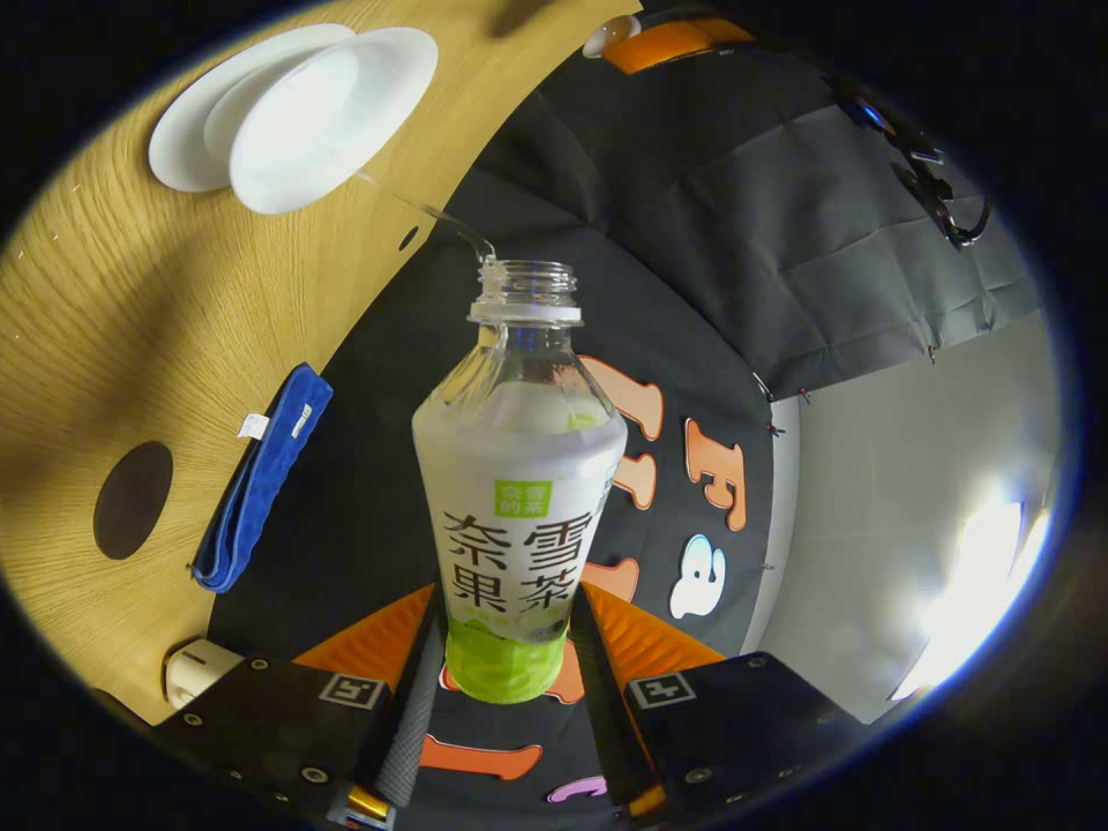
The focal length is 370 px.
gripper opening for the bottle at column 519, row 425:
46 millimeters
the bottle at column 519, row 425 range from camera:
77 millimeters
